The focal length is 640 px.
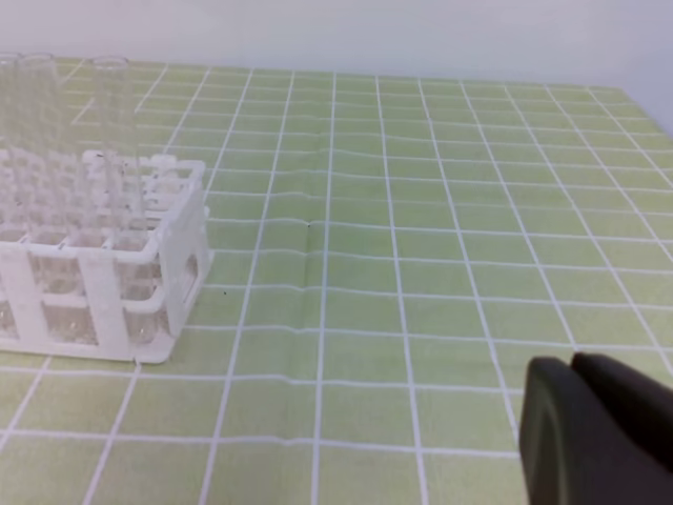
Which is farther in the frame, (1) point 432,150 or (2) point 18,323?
(1) point 432,150

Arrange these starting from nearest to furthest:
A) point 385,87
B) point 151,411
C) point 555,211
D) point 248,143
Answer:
point 151,411, point 555,211, point 248,143, point 385,87

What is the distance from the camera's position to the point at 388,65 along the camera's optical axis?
0.750 metres

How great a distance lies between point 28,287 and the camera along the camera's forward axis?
1.062 ft

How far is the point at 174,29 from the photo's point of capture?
2.406 feet

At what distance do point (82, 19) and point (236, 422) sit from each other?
1.966ft

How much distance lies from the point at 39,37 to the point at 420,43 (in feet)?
1.434

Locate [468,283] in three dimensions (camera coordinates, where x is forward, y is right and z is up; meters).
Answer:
(0.413, 0.092, -0.008)

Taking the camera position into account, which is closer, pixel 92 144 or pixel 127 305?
pixel 127 305

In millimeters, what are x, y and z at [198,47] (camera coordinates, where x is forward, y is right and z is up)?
(744, -147, 258)

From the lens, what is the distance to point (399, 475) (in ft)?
0.941

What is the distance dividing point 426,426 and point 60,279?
0.195 meters

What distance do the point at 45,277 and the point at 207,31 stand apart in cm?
49.6

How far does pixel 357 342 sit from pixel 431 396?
5.3cm

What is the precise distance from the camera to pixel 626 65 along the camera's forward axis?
0.748 meters

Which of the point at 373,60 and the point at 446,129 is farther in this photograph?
the point at 373,60

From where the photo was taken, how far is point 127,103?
61.7cm

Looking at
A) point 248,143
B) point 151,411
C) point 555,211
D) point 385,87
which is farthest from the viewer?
point 385,87

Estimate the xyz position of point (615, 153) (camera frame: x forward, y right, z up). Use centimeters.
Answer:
(59.9, 27.0, 11.0)

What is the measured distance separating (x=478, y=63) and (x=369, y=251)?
1.360ft

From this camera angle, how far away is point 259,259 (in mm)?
421

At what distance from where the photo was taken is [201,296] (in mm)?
383

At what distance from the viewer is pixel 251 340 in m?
0.355
